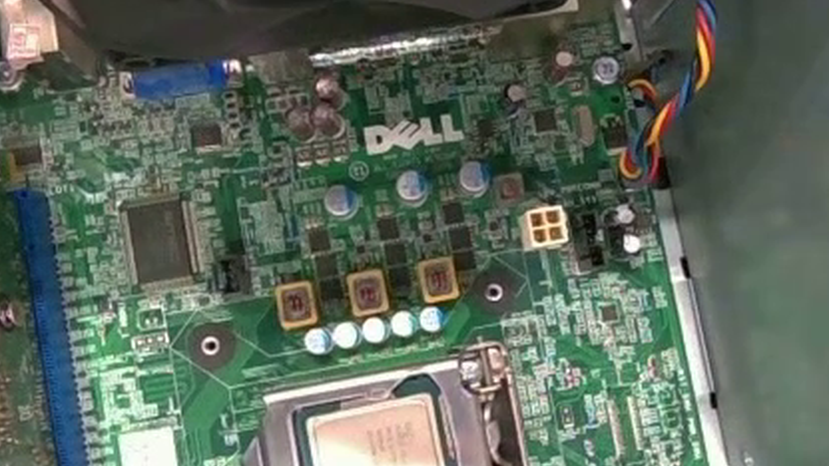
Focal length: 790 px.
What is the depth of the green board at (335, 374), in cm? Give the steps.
True span: about 15.8 cm
Edge pixels: (86, 402), (680, 337)
Apparent span = sqrt((680 - 86)^2 + (402 - 337)^2) = 598 px
Distance = focal length * true span / apparent span = 790 * 15.8 / 598 = 20.9 cm
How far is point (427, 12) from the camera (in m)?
0.166
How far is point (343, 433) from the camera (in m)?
0.201
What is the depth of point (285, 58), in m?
0.205
